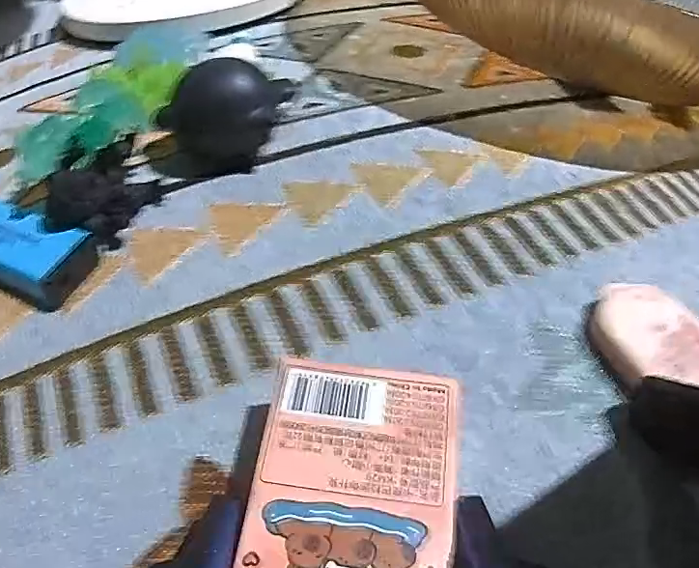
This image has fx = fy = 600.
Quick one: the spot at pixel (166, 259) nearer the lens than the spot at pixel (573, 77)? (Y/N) Y
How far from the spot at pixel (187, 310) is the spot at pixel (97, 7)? roughly 23.9 cm
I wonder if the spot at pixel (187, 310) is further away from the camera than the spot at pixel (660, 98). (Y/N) N
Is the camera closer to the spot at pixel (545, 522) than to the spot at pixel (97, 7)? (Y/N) Y
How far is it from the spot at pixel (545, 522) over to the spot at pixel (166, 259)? Close to 13.1 cm.
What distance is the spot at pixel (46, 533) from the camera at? About 11.6 cm.
